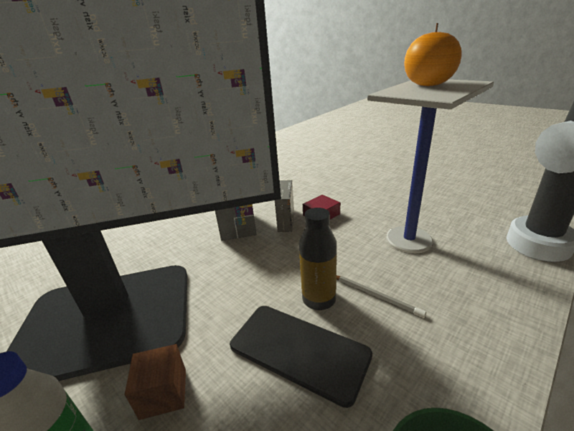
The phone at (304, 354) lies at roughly 37.4 cm from the camera.
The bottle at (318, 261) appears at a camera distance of 39.7 cm.
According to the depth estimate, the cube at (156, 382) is 31.6 cm from the camera.
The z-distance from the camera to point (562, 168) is 43.2 cm.
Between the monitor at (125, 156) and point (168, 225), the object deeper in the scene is point (168, 225).
